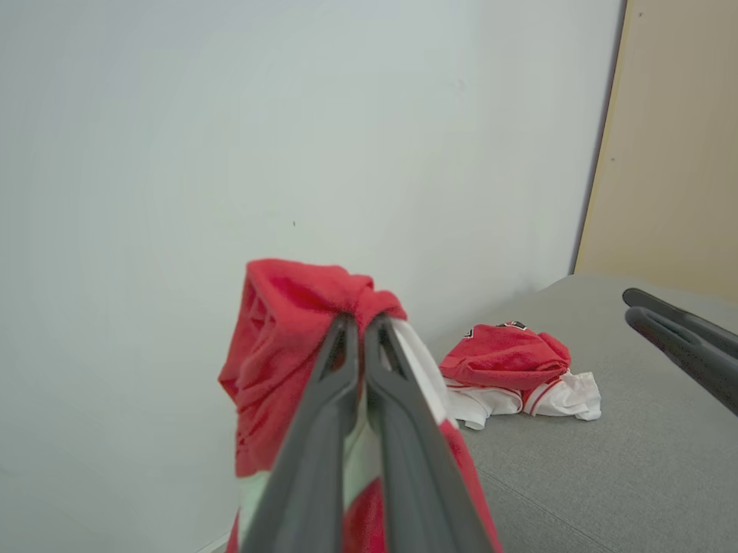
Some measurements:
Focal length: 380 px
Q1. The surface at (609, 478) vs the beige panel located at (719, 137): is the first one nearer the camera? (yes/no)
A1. Yes.

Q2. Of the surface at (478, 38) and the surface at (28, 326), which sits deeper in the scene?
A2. The surface at (478, 38).

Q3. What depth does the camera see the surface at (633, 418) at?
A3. Approx. 511 millimeters.

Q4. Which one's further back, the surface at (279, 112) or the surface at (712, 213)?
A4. The surface at (712, 213).

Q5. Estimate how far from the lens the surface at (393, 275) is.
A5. Approx. 795 millimeters.

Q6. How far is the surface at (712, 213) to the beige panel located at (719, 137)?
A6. Approx. 240 millimeters.

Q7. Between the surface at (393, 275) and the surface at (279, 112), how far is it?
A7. Approx. 392 millimeters.

